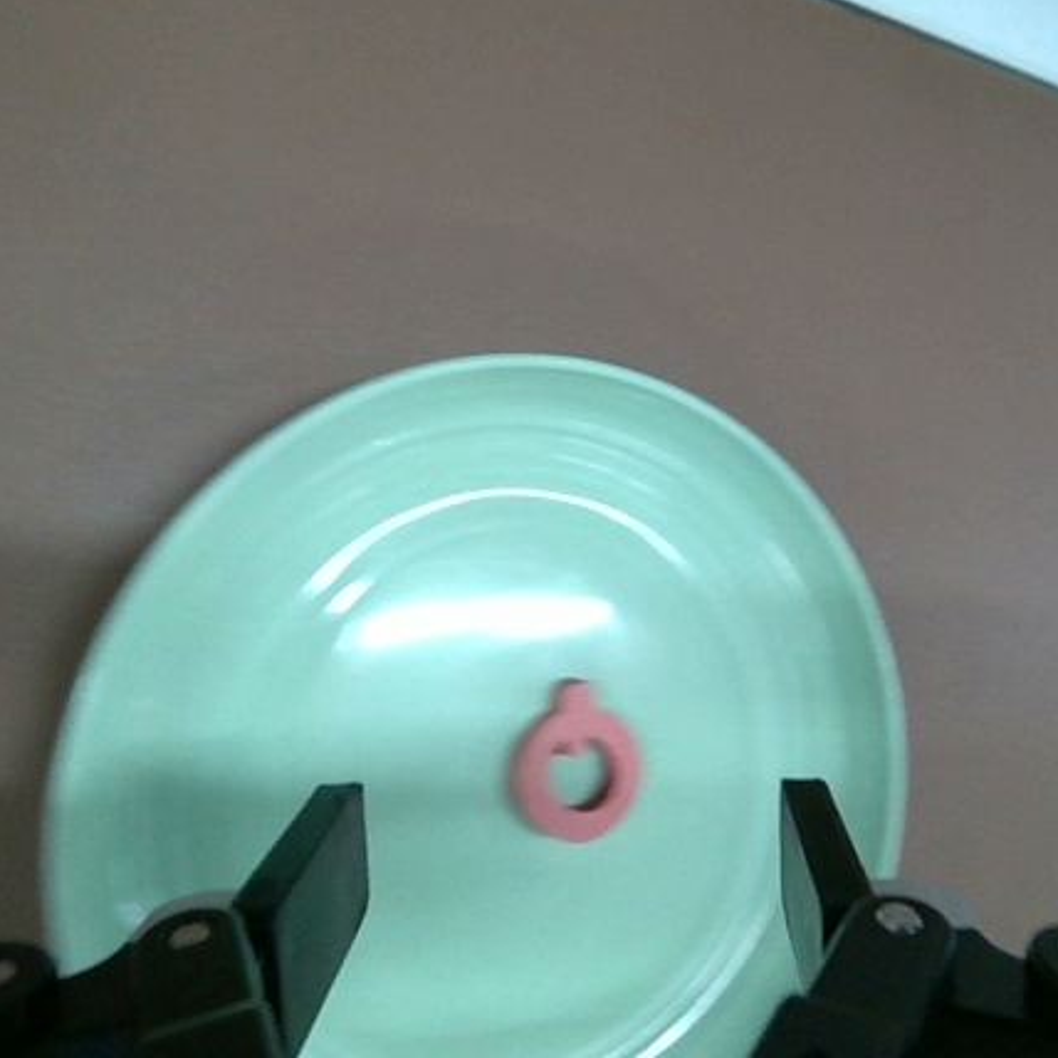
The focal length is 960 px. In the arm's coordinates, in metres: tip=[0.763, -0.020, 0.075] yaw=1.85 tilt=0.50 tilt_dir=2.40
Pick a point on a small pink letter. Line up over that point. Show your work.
Small pink letter: pixel (572, 770)
Spot straight below the gripper: (467, 761)
Offset right in the image ≈ 0.026 m
Offset up in the image ≈ -0.004 m
Image right, in the arm's axes = (cos(yaw), sin(yaw)) = (cos(1.85), sin(1.85)) = (-0.276, 0.961)
Image up, in the arm's axes = (-sin(yaw), cos(yaw)) = (-0.961, -0.276)
Move = offset right × image right + offset up × image up = 0.026 × (-0.276, 0.961) + (-0.004) × (-0.961, -0.276) = (-0.003, 0.026) m
Goal = tip + move = (0.763, -0.020) + (-0.003, 0.026) = (0.760, 0.006) m
Length of the move = √((-0.003)² + 0.026²) = 0.026 m
Already lined up (within 0.02 m)? 0.026 ≥ 0.02, so no
